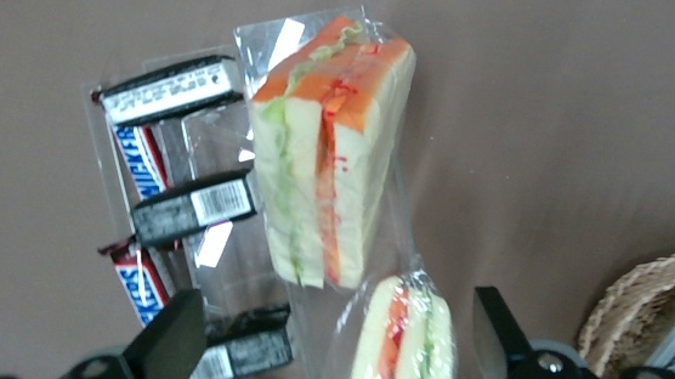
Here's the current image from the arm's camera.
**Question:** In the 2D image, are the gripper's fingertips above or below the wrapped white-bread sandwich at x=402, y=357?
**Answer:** The gripper's fingertips appear above the wrapped white-bread sandwich at x=402, y=357 in the 2D image.

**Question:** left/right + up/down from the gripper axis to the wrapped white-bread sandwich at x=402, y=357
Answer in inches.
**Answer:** The gripper should go 1.0 inches to the right and 2.9 inches down.

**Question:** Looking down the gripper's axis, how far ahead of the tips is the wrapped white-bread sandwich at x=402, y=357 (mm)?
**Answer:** Roughly 78 millimeters ahead of the tips.

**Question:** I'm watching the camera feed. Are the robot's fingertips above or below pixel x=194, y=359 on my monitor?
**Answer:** The robot's fingertips appear above pixel x=194, y=359 in the picture.

